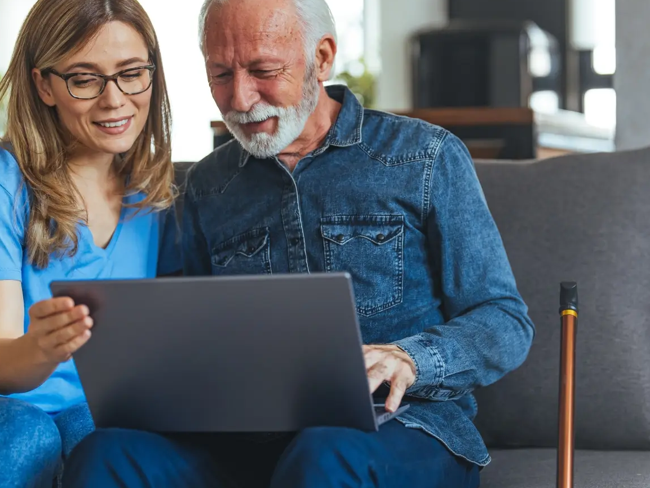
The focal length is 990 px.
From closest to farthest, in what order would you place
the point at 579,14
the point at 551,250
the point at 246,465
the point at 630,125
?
the point at 246,465
the point at 551,250
the point at 630,125
the point at 579,14

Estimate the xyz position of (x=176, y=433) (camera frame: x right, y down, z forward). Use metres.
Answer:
(-0.20, 0.26, 1.33)

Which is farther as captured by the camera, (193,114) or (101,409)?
(193,114)

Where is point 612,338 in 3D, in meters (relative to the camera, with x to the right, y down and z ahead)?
(0.46, 0.15, 1.59)

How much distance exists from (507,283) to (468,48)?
3857 mm

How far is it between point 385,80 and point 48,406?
4443mm

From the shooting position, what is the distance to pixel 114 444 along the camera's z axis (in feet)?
3.98

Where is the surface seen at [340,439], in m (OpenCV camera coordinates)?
(0.02, 0.23, 1.16)

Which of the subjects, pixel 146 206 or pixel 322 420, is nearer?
pixel 322 420

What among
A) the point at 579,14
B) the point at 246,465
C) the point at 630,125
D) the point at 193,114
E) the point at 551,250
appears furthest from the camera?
the point at 193,114

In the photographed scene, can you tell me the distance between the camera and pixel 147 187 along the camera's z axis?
5.18 ft

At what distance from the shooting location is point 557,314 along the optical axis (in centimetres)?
161

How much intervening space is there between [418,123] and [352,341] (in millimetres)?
567

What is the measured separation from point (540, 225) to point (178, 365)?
0.77m

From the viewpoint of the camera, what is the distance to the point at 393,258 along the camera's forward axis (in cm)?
146

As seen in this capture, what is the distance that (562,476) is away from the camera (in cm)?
117

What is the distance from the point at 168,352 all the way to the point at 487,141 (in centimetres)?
157

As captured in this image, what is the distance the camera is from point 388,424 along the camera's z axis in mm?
1289

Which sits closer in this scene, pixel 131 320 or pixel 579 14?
pixel 131 320

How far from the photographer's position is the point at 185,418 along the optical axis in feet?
3.97

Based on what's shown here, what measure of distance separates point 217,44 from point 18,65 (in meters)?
0.30

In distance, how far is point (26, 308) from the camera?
1441mm

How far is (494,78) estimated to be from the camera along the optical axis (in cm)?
504
